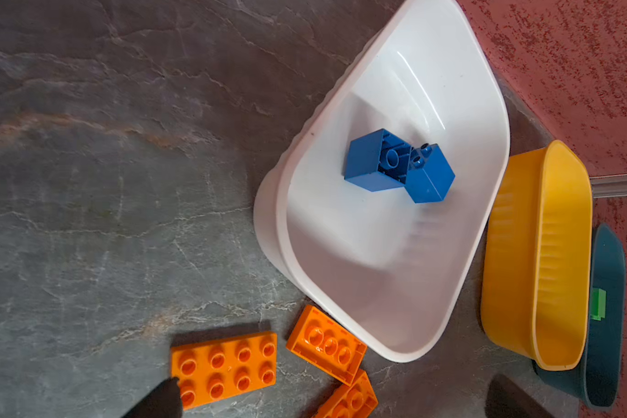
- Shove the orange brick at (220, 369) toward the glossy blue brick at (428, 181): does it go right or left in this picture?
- Right
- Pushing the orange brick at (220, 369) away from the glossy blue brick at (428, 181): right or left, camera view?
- Left
